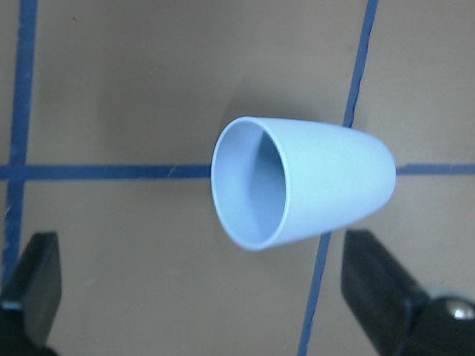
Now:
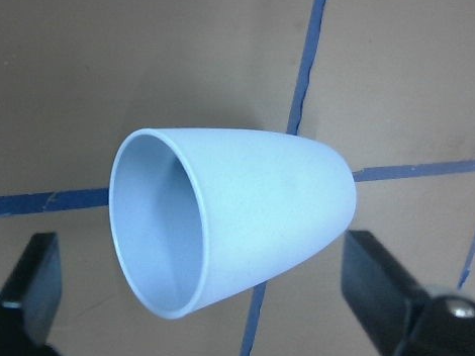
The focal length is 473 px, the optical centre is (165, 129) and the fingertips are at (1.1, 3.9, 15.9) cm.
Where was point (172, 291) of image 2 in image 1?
[258, 230]
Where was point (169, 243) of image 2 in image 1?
[254, 200]
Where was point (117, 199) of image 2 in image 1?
[218, 169]
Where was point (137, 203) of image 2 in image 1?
[232, 173]
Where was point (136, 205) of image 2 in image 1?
[231, 174]
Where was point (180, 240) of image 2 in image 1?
[263, 196]
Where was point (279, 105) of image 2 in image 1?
[336, 109]
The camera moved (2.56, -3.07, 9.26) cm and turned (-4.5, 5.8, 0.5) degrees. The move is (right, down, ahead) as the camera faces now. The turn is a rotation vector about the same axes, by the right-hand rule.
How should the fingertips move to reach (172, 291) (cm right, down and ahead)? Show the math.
Same point in image 1: (258, 230)
Lens distortion: small
Corrected for the turn = (258, 230) rotated by (4.5, -5.8, -0.5) degrees = (209, 190)
Disparity in y = 190 − 291 = -101 px
Pixels from centre = 190 − 129 = 61 px
Depth = (focal length × move down − pixels from centre × move ahead) ÷ disparity = (473 × (-3.07) − 61 × 9.26) ÷ (-101) = (-1452.11 − 564.86) ÷ (-101) = -2016.97 ÷ (-101) = 20.0 cm
Right of the camera = (x − centre x) × depth ÷ focal length = (172 − 165) × 20.0 ÷ 473 = 0.3 cm
Down from the camera = (y − centre y) × depth ÷ focal length = (291 − 129) × 20.0 ÷ 473 = 6.8 cm
Offset = (right, down, depth) − fingertips = (0.3, 6.8, 20.0) − (1.1, 3.9, 15.9) = (-0.8, 2.9, 4.1) cm
If I closed now, would that point be between the fingertips? no
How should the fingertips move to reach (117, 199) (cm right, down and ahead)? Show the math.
Same point in image 1: (218, 169)
Lens distortion: small
Corrected for the turn = (218, 169) rotated by (4.5, -5.8, -0.5) degrees = (170, 131)
Disparity in y = 131 − 199 = -68 px
Pixels from centre = 131 − 129 = 2 px
Depth = (focal length × move down − pixels from centre × move ahead) ÷ disparity = (473 × (-3.07) − 2 × 9.26) ÷ (-68) = (-1452.11 − 18.52) ÷ (-68) = -1470.63 ÷ (-68) = 21.6 cm
Right of the camera = (x − centre x) × depth ÷ focal length = (117 − 165) × 21.6 ÷ 473 = -2.2 cm
Down from the camera = (y − centre y) × depth ÷ focal length = (199 − 129) × 21.6 ÷ 473 = 3.2 cm
Offset = (right, down, depth) − fingertips = (-2.2, 3.2, 21.6) − (1.1, 3.9, 15.9) = (-3.3, -0.7, 5.7) cm
If I closed now, would that point be between the fingertips? no
